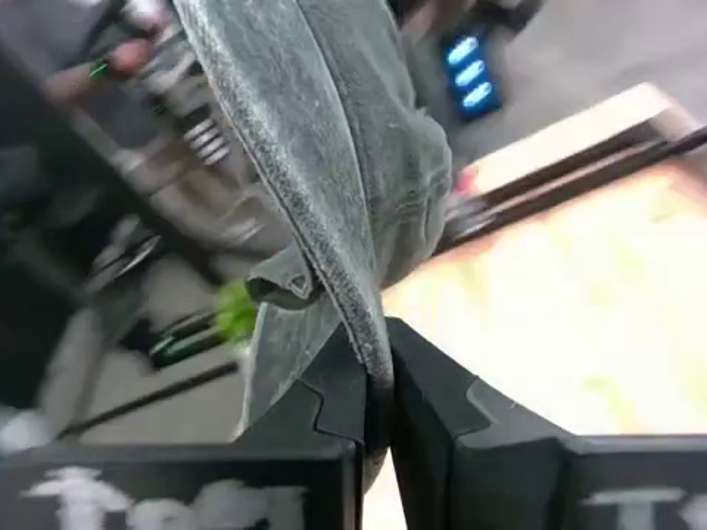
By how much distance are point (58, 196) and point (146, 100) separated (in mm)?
1352

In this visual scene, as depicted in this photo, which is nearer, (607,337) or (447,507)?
(447,507)

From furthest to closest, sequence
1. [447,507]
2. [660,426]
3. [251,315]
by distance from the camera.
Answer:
[251,315], [660,426], [447,507]

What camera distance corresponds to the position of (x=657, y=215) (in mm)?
684

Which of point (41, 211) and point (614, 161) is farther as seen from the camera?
point (41, 211)

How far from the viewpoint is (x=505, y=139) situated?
7.641 ft

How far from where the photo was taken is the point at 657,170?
73.1 cm

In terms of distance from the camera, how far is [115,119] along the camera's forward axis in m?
1.97

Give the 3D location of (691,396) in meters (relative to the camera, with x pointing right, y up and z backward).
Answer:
(0.365, -0.143, -0.527)

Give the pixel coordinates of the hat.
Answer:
(308, 133)

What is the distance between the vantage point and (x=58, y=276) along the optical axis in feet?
9.62

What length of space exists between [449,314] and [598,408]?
244 millimetres

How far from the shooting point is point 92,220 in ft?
9.40

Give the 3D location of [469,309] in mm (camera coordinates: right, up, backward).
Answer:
(174, -68, -731)

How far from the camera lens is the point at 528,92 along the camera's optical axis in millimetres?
2510

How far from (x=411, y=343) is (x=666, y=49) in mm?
2764

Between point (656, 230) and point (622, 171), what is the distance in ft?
0.40

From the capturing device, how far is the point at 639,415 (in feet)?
1.77
